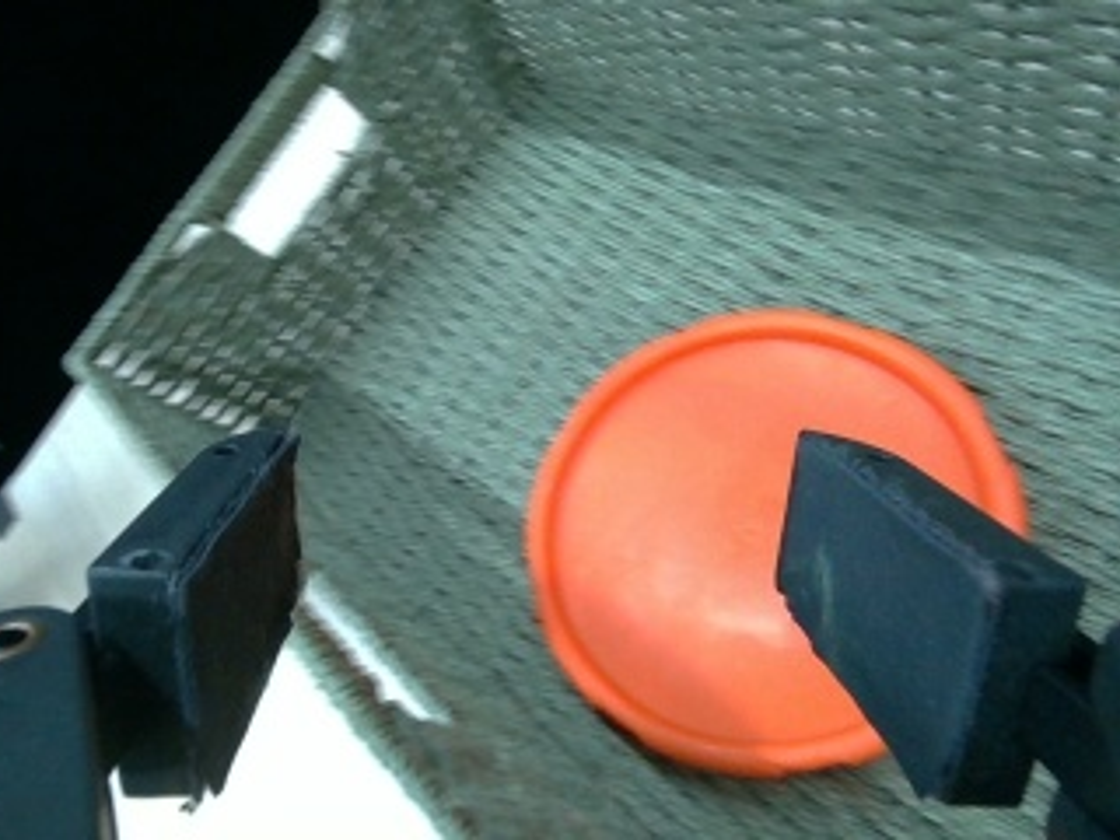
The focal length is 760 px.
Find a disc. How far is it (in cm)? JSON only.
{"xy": [754, 526], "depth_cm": 24.2}
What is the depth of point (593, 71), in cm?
36.1
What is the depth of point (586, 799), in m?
0.24
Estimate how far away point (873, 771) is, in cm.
21.3
